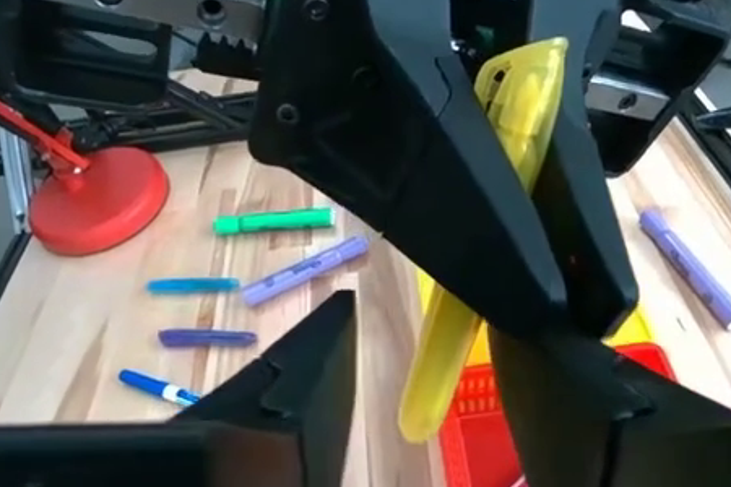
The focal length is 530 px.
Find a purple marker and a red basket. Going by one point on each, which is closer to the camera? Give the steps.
Purple marker: pixel (265, 289), depth ≈ 46.8 cm
Red basket: pixel (483, 468), depth ≈ 35.6 cm
Compare the depths: 35.6 < 46.8
Closer to the camera: red basket
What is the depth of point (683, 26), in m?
0.153
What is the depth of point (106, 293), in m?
0.506
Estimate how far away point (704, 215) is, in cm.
47.8
